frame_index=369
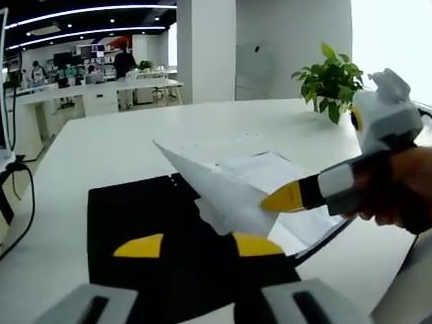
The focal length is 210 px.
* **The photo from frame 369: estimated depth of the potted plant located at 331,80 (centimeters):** 81
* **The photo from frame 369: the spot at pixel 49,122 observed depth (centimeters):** 246
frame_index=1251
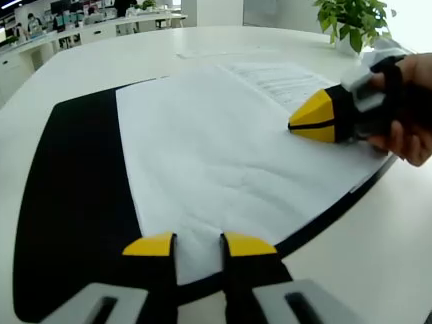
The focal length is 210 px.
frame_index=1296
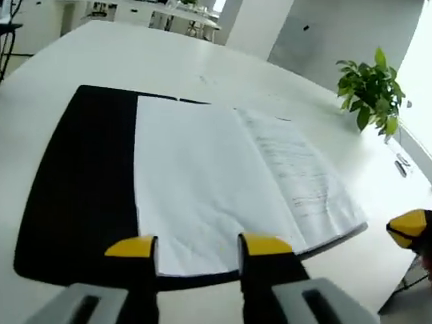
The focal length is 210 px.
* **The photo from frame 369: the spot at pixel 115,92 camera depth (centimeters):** 208
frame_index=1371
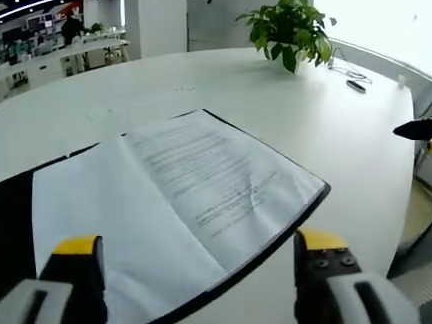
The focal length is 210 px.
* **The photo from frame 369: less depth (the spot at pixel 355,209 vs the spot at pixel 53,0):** spot at pixel 355,209
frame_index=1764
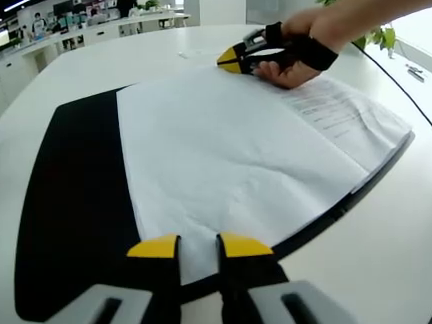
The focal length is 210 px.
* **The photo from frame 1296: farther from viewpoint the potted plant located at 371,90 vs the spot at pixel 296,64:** spot at pixel 296,64
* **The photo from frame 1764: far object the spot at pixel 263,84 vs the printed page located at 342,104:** spot at pixel 263,84
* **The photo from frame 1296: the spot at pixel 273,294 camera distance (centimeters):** 6
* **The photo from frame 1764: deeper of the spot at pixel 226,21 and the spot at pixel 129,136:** spot at pixel 226,21
